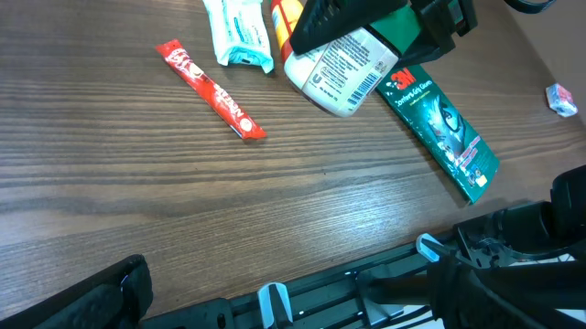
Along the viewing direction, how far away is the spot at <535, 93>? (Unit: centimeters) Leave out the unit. 68.4
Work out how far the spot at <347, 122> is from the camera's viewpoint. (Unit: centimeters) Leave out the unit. 41.3
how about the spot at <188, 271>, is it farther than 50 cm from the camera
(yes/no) No
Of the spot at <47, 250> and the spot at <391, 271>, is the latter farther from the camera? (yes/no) Yes
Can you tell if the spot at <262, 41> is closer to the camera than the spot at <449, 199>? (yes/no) Yes
